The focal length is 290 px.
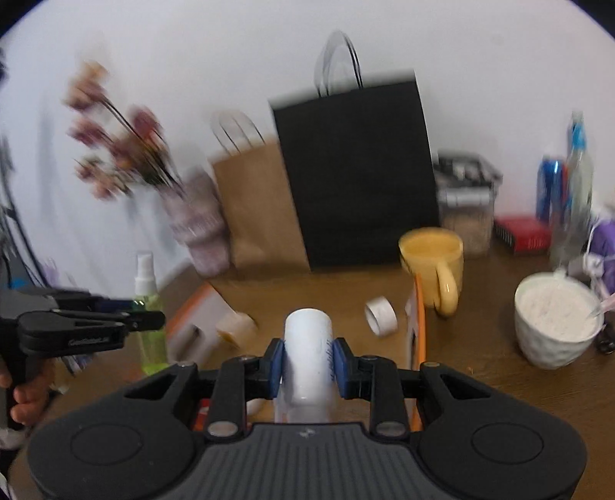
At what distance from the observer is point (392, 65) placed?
0.410 m

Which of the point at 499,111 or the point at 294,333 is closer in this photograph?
the point at 294,333

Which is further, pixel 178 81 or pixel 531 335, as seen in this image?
pixel 178 81

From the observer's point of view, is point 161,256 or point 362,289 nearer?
point 362,289

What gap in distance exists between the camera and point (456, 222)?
1.468ft

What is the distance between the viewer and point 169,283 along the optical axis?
0.715m

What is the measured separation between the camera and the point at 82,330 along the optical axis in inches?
6.01

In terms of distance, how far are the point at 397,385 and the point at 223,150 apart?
0.667 m

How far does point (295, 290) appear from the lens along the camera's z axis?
0.425 m

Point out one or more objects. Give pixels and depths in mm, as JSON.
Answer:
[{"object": "white cylinder", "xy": [308, 357], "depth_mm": 128}, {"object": "brown table", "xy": [481, 369], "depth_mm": 273}]

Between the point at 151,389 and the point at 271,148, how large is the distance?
0.529 meters

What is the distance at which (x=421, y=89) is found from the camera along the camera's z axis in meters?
0.422

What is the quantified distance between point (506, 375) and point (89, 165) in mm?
956

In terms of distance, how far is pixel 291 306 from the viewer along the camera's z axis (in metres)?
0.442

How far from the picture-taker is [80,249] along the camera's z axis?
1.073 meters

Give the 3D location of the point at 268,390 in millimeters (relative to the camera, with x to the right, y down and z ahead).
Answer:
(-14, 39, 92)

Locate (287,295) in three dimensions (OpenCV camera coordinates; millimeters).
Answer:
(-32, 28, 435)

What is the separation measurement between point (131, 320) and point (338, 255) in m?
0.407
